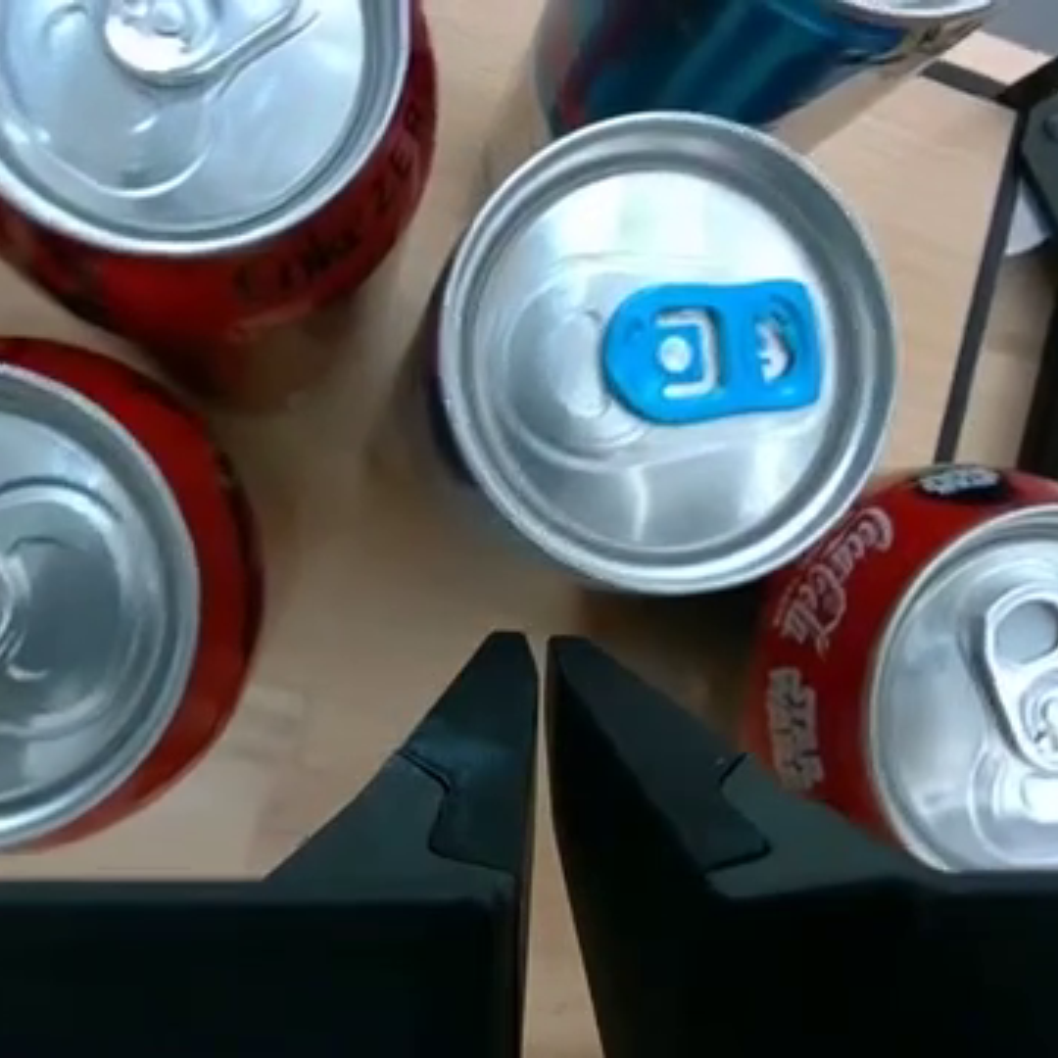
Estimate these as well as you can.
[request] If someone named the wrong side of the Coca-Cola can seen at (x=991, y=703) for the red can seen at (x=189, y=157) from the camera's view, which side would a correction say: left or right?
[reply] Left
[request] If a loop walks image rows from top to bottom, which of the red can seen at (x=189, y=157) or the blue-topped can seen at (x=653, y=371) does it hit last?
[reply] The blue-topped can
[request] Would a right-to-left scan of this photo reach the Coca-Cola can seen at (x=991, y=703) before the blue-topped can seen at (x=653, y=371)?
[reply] Yes
